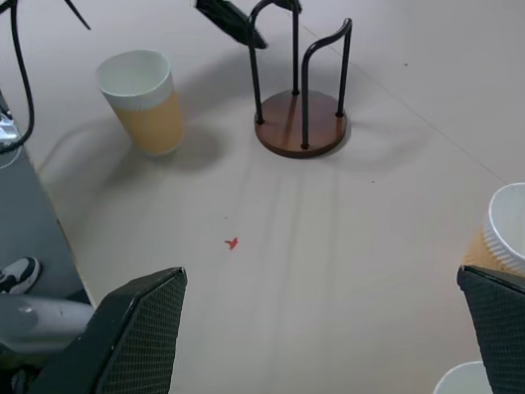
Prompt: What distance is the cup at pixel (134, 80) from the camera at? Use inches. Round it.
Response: The camera is 16 inches from the cup at pixel (134, 80).

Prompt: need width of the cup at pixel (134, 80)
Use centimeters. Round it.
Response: About 6 centimeters.

